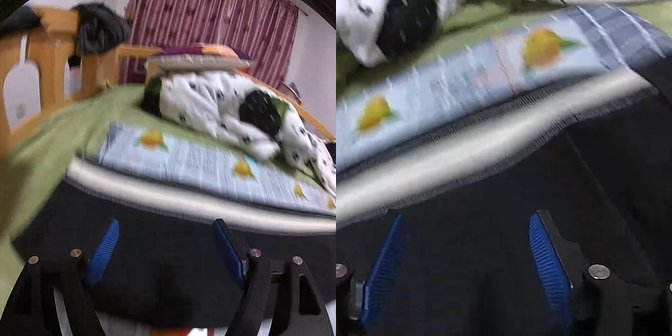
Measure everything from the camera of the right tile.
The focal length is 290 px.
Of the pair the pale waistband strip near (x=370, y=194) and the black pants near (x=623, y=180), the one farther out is the pale waistband strip.
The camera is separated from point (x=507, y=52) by 0.345 m.
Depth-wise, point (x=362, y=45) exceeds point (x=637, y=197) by 0.167 m.
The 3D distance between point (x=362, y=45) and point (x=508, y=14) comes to 0.253 m.
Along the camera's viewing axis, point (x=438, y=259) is 0.209 m out.
